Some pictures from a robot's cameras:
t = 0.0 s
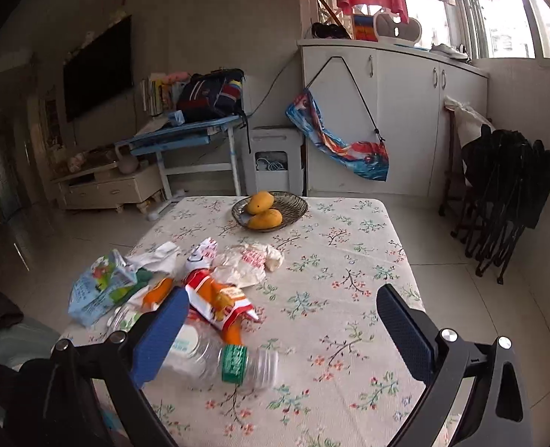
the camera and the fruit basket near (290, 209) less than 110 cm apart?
yes
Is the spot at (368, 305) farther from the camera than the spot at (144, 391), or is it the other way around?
the spot at (368, 305)
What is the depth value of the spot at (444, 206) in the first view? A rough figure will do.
~114 cm
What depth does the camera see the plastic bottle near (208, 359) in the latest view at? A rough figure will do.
~21 cm
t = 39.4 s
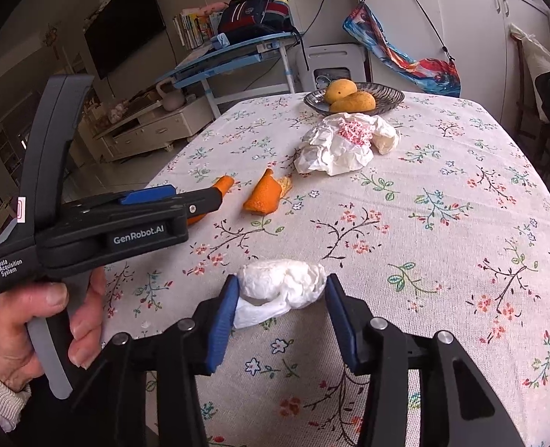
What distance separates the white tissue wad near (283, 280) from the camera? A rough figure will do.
~11 cm
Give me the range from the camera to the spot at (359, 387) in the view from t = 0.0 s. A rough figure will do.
~16 cm
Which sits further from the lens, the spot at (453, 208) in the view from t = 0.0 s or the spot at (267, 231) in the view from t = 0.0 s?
the spot at (453, 208) in the view from t = 0.0 s
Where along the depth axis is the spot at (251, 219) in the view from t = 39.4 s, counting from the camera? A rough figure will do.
~18 cm
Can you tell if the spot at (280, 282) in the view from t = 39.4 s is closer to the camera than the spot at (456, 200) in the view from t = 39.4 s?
yes
